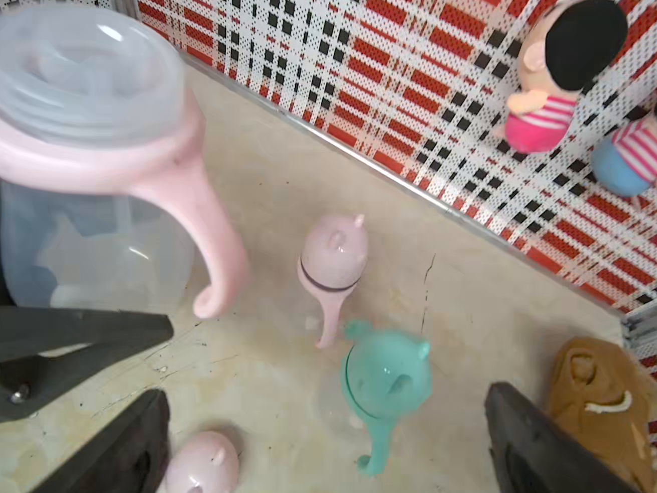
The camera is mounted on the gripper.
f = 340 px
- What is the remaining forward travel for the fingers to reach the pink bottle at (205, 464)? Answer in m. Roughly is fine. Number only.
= 0.12
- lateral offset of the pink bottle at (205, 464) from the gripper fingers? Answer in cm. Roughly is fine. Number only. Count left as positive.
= 11
